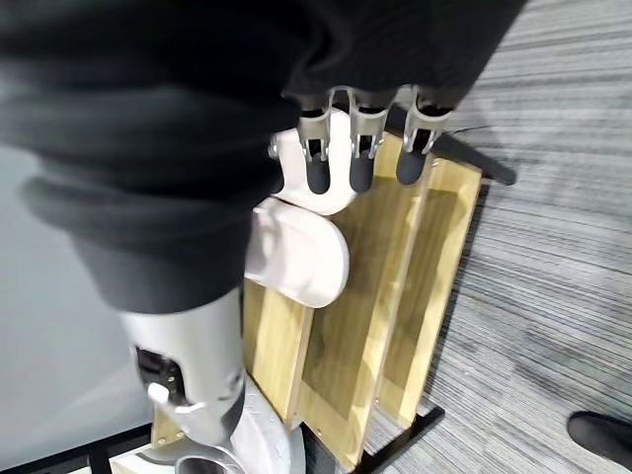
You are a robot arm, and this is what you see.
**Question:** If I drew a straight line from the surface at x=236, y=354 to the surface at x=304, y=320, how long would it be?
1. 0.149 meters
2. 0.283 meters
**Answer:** 2.

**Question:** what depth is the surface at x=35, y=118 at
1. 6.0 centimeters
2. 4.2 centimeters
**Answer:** 2.

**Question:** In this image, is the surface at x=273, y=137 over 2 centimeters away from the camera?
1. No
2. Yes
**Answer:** 2.

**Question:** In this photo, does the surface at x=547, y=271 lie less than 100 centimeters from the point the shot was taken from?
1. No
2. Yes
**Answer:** 2.

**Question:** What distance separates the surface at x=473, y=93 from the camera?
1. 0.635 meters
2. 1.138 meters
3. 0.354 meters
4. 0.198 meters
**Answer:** 1.

